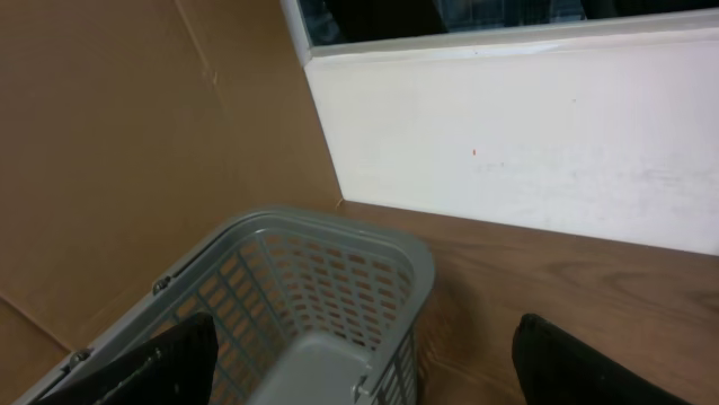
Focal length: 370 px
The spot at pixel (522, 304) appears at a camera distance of 0.61 m.
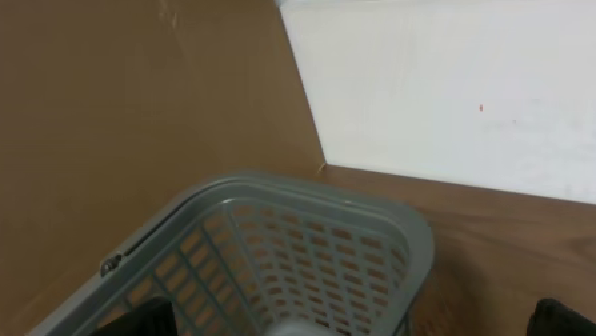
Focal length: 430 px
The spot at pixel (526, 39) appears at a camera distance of 0.58 m.
